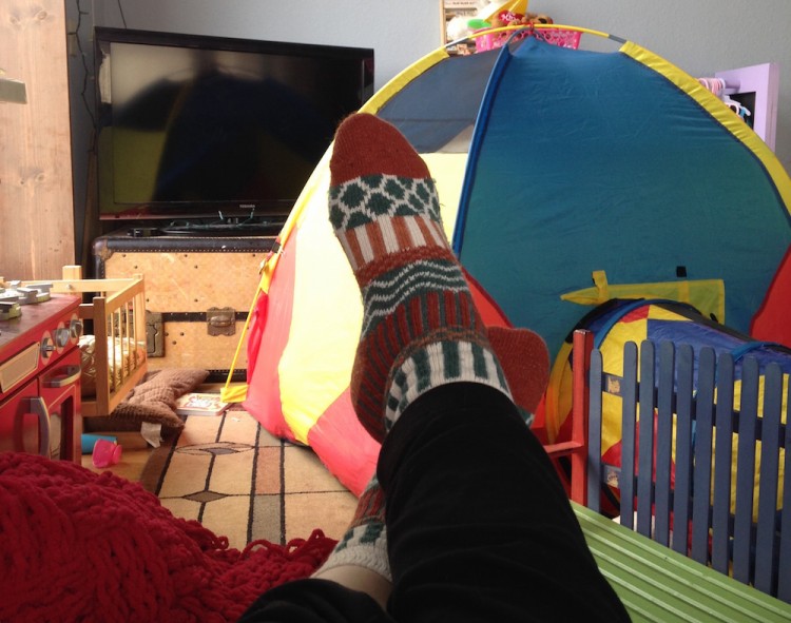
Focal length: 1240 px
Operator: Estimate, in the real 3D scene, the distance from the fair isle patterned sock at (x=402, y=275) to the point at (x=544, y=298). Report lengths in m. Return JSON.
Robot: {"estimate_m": 0.41}
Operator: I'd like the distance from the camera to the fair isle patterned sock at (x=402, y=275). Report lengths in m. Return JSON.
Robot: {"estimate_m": 1.18}
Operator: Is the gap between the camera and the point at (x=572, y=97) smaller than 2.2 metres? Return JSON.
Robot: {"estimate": true}
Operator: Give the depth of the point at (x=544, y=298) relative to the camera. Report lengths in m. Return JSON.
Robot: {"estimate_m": 1.55}
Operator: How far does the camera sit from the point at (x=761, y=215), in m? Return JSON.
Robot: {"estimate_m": 1.71}
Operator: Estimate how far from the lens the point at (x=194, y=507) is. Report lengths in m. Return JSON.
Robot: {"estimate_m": 1.56}
